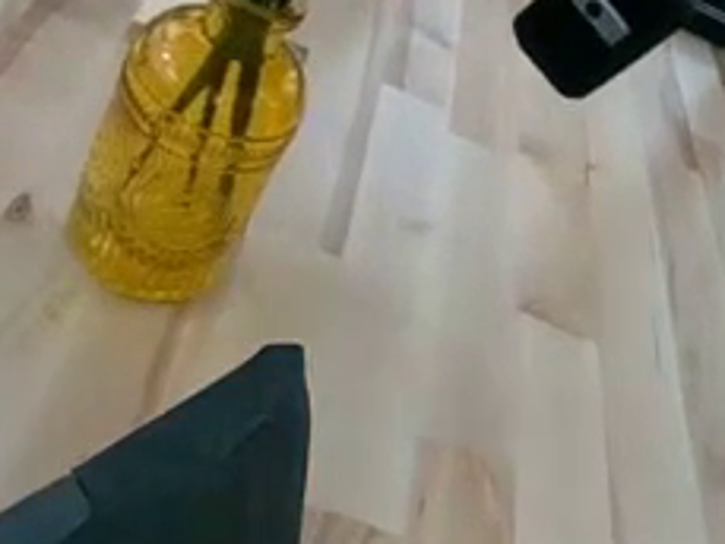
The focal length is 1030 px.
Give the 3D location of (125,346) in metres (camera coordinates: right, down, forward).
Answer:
(-0.085, 0.026, 0.383)

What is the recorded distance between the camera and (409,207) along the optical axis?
50.7cm

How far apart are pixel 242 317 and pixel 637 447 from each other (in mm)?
184

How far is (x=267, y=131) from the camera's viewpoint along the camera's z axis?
351 mm

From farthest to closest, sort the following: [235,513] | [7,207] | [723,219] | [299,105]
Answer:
1. [723,219]
2. [7,207]
3. [299,105]
4. [235,513]

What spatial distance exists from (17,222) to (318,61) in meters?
0.22

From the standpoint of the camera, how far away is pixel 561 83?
358 millimetres

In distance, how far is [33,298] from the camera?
1.247 ft

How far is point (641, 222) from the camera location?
0.58m

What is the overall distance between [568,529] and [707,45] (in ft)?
1.75

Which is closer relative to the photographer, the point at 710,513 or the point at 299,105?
the point at 299,105

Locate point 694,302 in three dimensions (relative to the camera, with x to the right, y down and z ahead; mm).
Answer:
(182, 16, 548)

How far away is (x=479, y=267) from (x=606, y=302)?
0.239 feet

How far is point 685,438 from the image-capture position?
469 millimetres

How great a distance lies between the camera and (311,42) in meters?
0.57

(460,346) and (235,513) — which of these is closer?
(235,513)

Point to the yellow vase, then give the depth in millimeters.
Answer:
(185, 153), 344 millimeters

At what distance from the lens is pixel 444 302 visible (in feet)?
1.54
